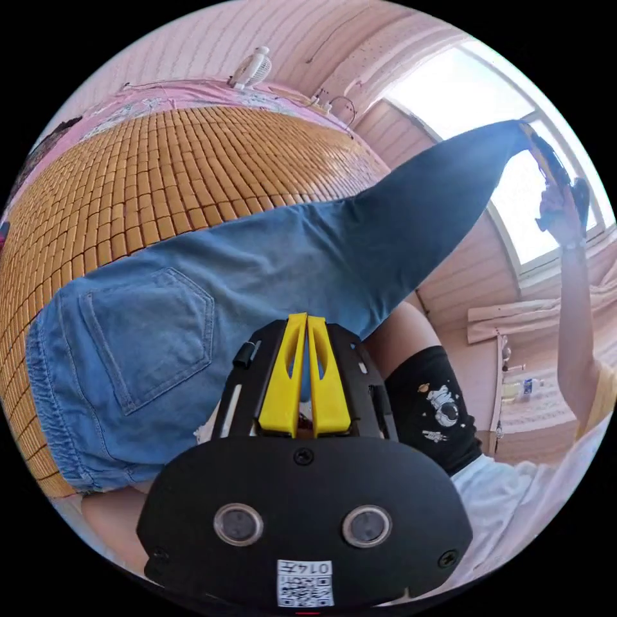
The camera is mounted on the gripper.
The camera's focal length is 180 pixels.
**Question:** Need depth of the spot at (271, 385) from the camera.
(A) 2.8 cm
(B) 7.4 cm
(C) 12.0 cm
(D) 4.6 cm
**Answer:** (B) 7.4 cm

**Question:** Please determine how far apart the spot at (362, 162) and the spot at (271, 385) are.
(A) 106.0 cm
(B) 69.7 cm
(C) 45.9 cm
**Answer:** (A) 106.0 cm

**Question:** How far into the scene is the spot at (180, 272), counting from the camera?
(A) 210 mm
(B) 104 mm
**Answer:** (A) 210 mm

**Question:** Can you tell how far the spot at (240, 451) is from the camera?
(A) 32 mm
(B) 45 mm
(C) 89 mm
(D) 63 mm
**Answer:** (B) 45 mm

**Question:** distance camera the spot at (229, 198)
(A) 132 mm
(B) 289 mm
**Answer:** (B) 289 mm

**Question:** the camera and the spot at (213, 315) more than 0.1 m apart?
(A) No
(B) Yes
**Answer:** (B) Yes

